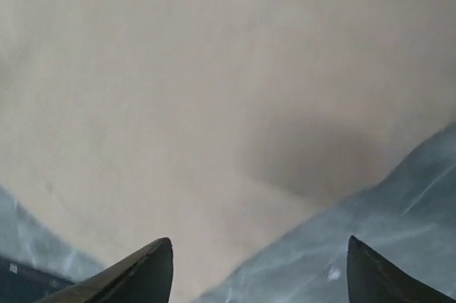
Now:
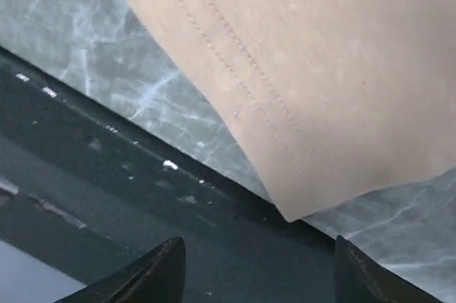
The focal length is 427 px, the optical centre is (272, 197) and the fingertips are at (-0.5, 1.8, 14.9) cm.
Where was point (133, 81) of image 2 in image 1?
[58, 256]
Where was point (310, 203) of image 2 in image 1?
[180, 300]
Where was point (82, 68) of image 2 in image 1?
[29, 252]
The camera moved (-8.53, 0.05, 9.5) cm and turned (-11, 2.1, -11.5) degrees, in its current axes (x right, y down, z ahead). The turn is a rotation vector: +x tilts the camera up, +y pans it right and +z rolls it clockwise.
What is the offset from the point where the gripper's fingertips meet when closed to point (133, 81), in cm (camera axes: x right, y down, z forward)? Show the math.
In image 1: (58, 256)
Lens distortion: small
With the camera's turn undone = (58, 256) rotated by (11, -2.1, 11.5) degrees = (38, 128)
Shift in x = 38 - 133 = -95 px
Pixels from centre = 38 - 272 = -234 px
Depth = (focal length × move right - pixels from centre × move ahead) / shift = (427 × (-8.53) - (-234) × 9.5) / (-95) = (-3642.31 - (-2223)) / (-95) = -1419.31 / (-95) = 14.9 cm
Right of the camera = (x - centre x) × depth / focal length = (133 - 272) × 14.9 / 427 = -4.9 cm
Down from the camera = (y - centre y) × depth / focal length = (81 - 197) × 14.9 / 427 = -4.0 cm
Offset = (right, down, depth) - fingertips = (-4.9, -4.0, 14.9) - (-0.5, 1.8, 14.9) = (-4.4, -5.8, 0.0) cm
Is that point where the fingertips would close? no
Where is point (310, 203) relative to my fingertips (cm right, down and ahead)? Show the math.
In image 1: (180, 300)
Lens distortion: small
With the camera's turn undone = (180, 300) rotated by (11, -2.1, 11.5) degrees = (155, 196)
Shift in x = 155 - 310 = -155 px
Pixels from centre = 155 - 272 = -117 px
Depth = (focal length × move right - pixels from centre × move ahead) / shift = (427 × (-8.53) - (-117) × 9.5) / (-155) = (-3642.31 - (-1111.5)) / (-155) = -2530.81 / (-155) = 16.3 cm
Right of the camera = (x - centre x) × depth / focal length = (310 - 272) × 16.3 / 427 = 1.5 cm
Down from the camera = (y - centre y) × depth / focal length = (203 - 197) × 16.3 / 427 = 0.2 cm
Offset = (right, down, depth) - fingertips = (1.5, 0.2, 16.3) - (-0.5, 1.8, 14.9) = (2.0, -1.6, 1.4) cm
Is that point where the fingertips would close? no
